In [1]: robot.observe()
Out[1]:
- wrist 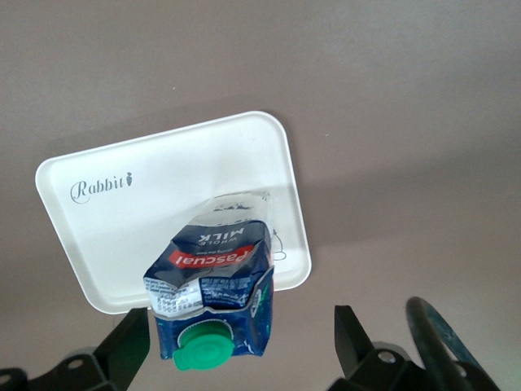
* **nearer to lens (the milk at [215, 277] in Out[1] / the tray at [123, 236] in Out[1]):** The milk.
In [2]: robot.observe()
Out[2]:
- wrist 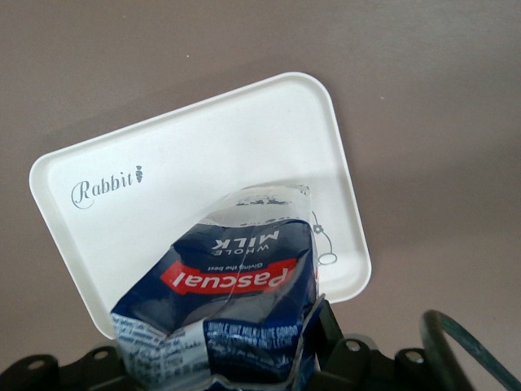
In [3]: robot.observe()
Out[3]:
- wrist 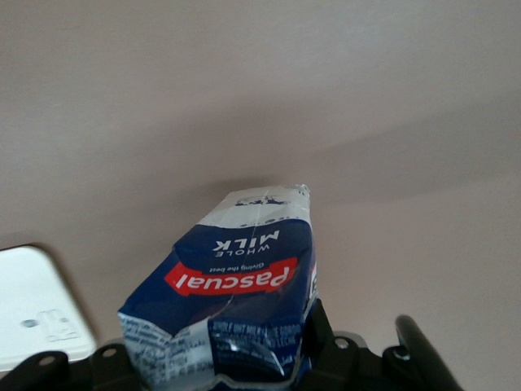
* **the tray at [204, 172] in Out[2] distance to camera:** 301 mm.
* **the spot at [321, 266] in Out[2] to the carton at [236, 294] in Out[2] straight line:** 214 mm.
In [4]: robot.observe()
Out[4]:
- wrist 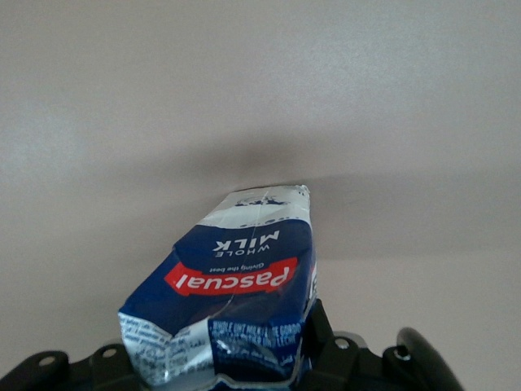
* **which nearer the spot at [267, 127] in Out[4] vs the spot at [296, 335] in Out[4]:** The spot at [296, 335] in Out[4].
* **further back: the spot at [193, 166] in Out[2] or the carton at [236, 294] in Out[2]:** The spot at [193, 166] in Out[2].
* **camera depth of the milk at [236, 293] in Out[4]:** 113 mm.
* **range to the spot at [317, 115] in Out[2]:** 276 mm.
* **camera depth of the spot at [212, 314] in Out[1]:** 163 mm.
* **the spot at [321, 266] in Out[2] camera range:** 312 mm.
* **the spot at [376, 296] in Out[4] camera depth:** 305 mm.
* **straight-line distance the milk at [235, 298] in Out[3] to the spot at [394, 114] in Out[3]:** 326 mm.
